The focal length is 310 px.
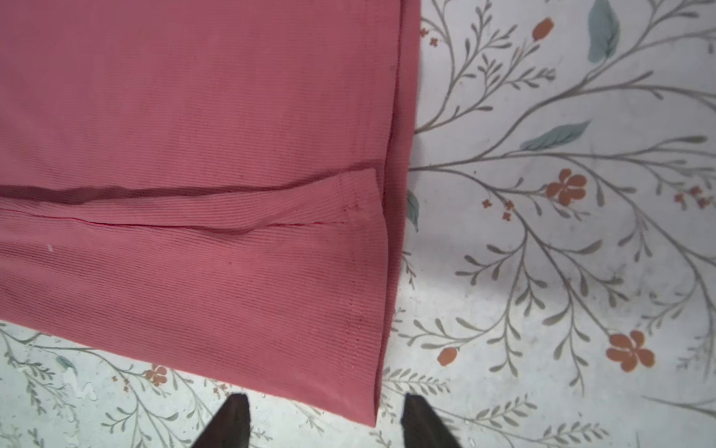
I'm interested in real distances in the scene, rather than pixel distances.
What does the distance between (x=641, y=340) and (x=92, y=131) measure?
314 millimetres

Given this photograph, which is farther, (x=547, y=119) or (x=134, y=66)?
(x=134, y=66)

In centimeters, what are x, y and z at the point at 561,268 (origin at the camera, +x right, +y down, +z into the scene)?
(9.5, 2.0, 15.6)

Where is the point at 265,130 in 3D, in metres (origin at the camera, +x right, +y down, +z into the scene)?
(-0.052, -0.048, 0.168)

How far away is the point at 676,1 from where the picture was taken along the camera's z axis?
0.486 ft

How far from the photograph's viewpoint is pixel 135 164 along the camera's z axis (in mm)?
177

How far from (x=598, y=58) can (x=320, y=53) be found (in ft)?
0.421

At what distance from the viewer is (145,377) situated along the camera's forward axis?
18.4cm

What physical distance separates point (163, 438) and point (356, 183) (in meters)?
0.196

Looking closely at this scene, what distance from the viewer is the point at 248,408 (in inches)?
3.59

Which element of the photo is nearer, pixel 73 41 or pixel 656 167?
pixel 656 167

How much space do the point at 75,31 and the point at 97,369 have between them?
20.4 centimetres

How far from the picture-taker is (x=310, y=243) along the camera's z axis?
16.8cm

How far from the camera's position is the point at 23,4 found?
0.604ft

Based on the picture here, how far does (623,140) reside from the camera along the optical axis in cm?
15.2

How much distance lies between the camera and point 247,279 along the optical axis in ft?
0.566

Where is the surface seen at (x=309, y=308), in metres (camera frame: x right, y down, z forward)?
(-0.028, 0.044, 0.170)

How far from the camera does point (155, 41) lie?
17.4 cm

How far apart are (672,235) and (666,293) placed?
0.024m

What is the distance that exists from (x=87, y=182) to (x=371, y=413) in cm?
21.7

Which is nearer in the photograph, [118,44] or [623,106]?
[623,106]
